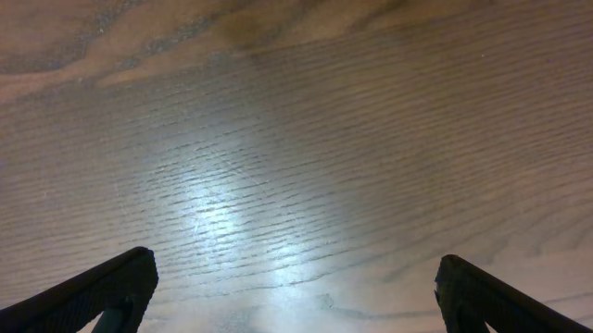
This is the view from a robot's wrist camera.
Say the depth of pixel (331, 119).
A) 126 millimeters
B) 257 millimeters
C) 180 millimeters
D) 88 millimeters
C
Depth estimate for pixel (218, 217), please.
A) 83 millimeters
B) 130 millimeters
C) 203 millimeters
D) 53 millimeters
C
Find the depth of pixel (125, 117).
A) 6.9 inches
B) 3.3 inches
A
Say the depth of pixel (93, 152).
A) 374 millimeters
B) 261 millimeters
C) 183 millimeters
C
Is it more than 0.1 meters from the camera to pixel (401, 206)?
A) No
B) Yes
B
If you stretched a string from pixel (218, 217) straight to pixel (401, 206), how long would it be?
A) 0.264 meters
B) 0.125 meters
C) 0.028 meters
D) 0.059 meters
B
